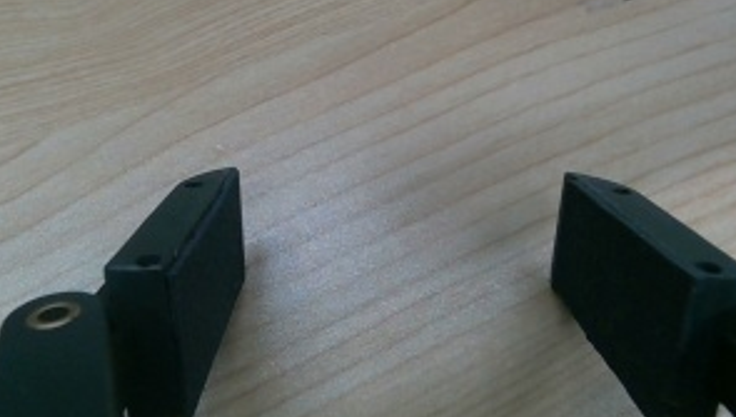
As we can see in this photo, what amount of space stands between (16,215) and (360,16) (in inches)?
3.73

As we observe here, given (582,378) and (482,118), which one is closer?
(582,378)

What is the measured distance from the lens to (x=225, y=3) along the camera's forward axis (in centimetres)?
14.2

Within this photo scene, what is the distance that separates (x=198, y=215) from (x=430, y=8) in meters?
0.10

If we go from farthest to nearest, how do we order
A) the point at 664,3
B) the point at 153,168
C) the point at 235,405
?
the point at 664,3
the point at 153,168
the point at 235,405

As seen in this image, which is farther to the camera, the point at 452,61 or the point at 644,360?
the point at 452,61

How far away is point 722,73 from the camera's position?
0.453ft

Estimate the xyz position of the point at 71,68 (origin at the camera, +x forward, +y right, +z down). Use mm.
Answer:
(130, -74, -35)

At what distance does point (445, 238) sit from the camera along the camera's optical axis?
0.12 m

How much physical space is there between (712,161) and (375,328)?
8.7cm

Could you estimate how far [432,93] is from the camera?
5.17 inches

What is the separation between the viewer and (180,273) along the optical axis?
67 millimetres

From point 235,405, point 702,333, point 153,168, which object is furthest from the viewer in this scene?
point 153,168

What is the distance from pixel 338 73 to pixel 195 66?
0.04 metres

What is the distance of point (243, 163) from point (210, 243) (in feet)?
0.15

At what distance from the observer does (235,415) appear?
0.320 ft

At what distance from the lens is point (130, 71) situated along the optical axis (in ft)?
0.43

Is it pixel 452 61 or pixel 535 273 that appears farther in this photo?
pixel 452 61

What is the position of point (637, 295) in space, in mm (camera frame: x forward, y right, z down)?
(75, 36, 12)

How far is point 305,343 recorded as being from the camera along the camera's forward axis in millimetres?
104

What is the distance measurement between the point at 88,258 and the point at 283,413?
50 mm

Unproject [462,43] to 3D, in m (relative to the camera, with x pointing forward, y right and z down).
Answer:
(0.139, 0.024, -0.043)

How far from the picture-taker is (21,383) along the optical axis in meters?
0.05
